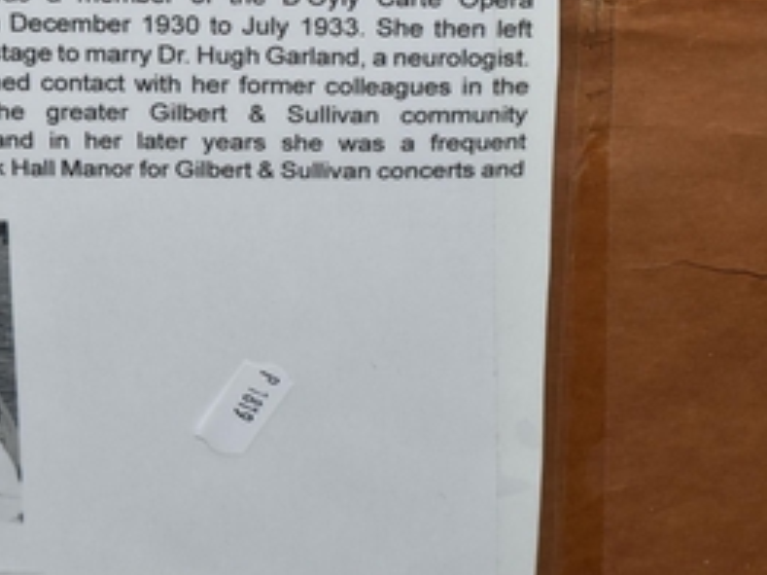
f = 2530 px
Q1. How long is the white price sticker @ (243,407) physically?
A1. Around 23 mm, longest side.

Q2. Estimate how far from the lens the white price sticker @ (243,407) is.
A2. The white price sticker @ (243,407) sits about 547 mm away.

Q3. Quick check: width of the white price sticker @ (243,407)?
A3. roughly 12 mm

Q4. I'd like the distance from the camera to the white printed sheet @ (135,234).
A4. Around 533 mm.

